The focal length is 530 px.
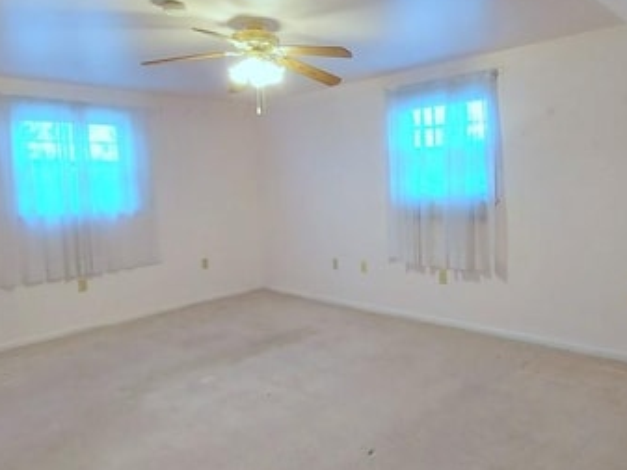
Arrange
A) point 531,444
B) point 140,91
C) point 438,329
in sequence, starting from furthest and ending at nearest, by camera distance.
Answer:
point 140,91, point 438,329, point 531,444

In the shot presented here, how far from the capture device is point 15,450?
104 inches

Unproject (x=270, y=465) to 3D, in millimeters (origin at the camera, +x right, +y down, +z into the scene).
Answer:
(-162, 965, 2316)

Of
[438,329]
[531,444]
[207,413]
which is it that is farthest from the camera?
[438,329]

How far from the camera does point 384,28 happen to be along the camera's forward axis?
2.93 metres

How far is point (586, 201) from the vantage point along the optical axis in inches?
127

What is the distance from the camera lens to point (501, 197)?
3636 millimetres

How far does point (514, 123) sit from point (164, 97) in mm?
3188

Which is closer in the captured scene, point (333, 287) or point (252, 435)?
point (252, 435)

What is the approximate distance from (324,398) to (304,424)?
0.30 metres

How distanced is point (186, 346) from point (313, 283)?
1.62 meters

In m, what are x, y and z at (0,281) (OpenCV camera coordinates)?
(-2.27, 0.33, 4.26)

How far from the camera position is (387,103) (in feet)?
13.9

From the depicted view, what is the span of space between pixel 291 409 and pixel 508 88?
2536 mm

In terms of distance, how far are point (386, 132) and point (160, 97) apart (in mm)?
2148

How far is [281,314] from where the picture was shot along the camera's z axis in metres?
4.77

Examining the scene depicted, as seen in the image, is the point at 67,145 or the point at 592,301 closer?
the point at 592,301

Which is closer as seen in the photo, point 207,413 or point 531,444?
point 531,444

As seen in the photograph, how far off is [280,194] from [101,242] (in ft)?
5.72

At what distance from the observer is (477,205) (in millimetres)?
3775

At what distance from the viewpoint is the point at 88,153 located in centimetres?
456

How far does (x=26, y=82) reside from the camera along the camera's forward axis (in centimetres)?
430

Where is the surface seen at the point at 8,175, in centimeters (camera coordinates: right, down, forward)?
(-221, -45, 419)
